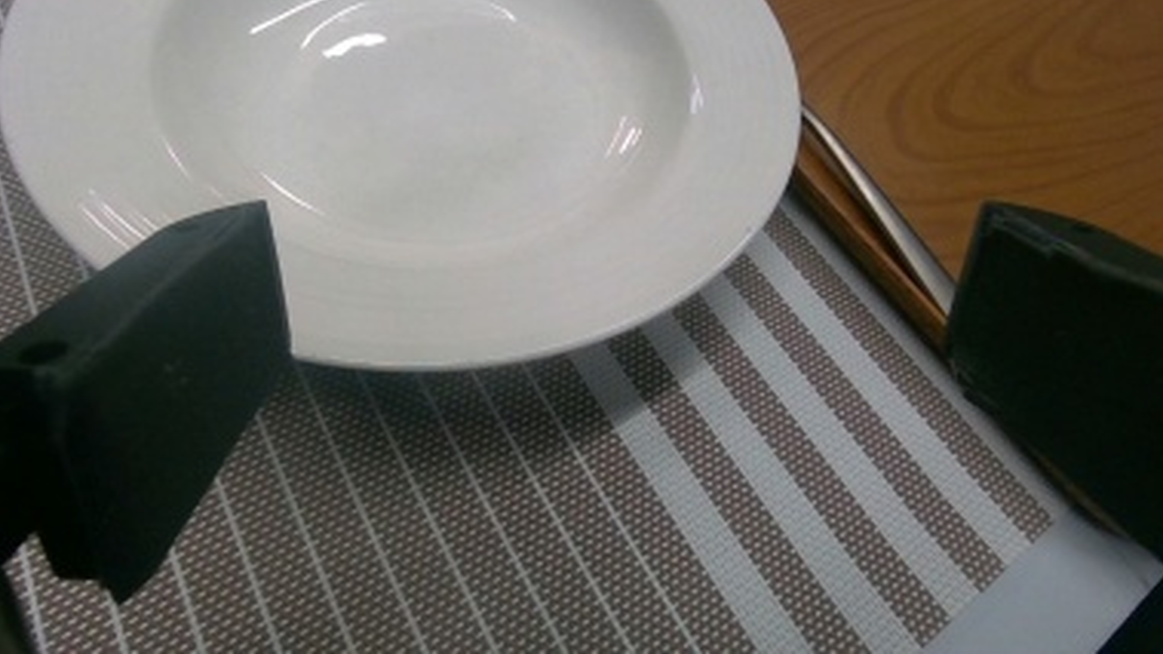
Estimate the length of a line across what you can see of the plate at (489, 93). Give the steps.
Physical size ≈ 19.4 cm
Edge pixels: (7, 142), (796, 142)
Size in the image = 796 − 7 = 789 px
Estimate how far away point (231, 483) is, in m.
0.15
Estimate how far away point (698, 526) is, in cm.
16.1
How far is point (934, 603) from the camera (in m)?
0.16
